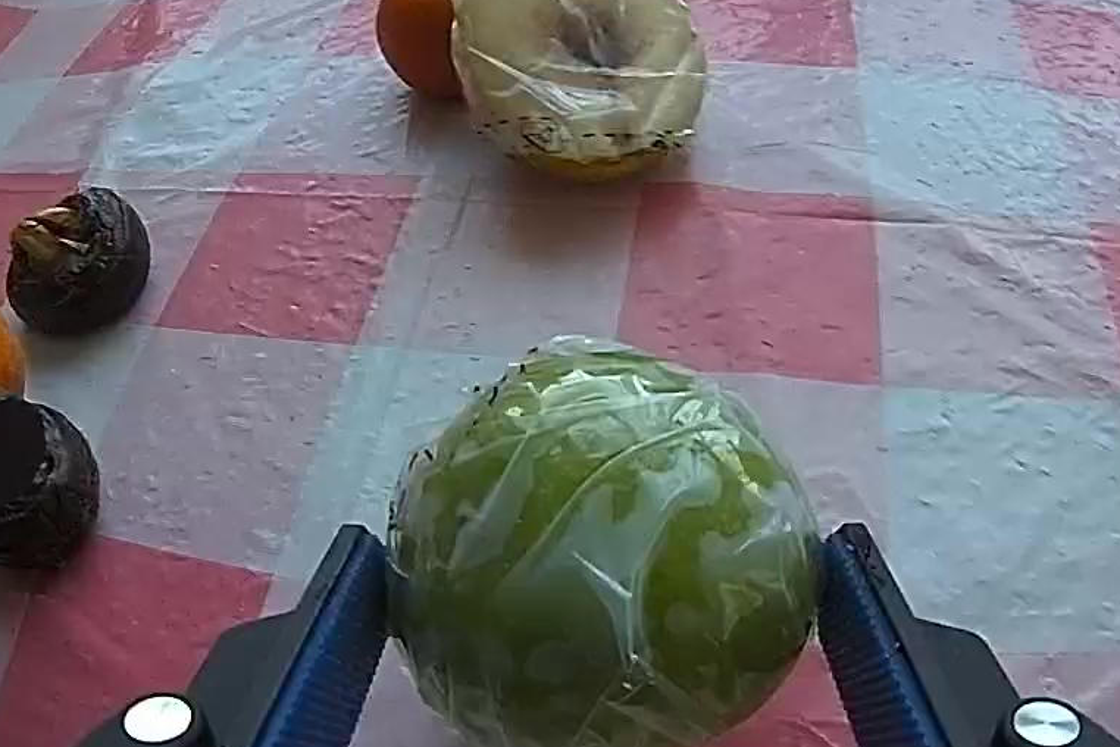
estimated width of the green fruit @ x=600, y=543 (m) = 0.051
depth order the dark dried fruit @ x=78, y=258 vs the green fruit @ x=600, y=543 - farther = dark dried fruit
